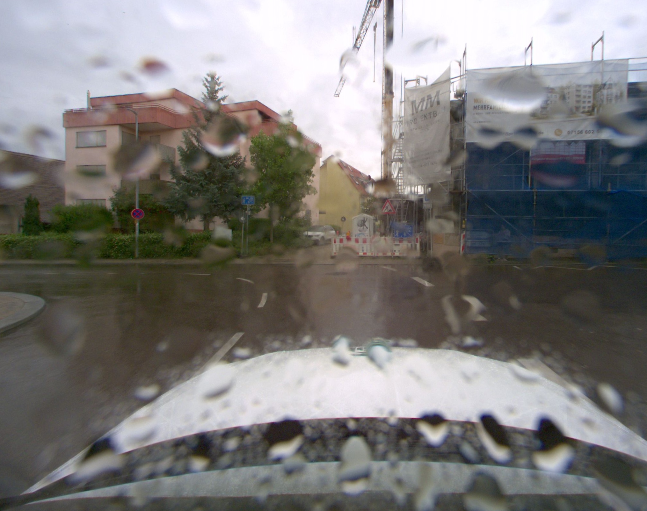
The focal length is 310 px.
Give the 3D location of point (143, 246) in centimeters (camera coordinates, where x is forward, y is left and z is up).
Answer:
(1868, 993, 60)

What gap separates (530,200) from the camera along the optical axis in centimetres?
1103

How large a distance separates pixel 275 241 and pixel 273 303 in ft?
46.3

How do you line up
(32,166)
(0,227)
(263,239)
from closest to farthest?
(263,239), (0,227), (32,166)

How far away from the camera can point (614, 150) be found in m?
10.6

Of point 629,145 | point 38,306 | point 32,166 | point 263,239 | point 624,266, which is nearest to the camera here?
point 38,306

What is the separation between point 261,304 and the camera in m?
6.79

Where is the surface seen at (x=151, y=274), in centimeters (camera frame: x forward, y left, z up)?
(1866, 941, -97)

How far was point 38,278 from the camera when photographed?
20660mm

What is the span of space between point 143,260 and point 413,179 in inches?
606

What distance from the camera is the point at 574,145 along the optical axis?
10903 millimetres

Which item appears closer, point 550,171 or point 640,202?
point 640,202

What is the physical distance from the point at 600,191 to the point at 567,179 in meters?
1.60

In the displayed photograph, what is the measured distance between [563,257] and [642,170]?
4.21 m

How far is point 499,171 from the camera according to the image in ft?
42.2

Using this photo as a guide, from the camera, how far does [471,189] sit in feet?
38.9

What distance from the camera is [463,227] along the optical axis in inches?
464

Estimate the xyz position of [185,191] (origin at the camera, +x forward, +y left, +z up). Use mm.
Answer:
(20368, 8543, 4030)

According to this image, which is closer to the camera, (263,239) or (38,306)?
(38,306)

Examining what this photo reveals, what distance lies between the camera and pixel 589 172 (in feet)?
36.3

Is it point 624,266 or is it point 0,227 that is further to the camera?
point 0,227

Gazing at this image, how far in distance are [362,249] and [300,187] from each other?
576 cm

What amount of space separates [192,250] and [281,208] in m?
5.33
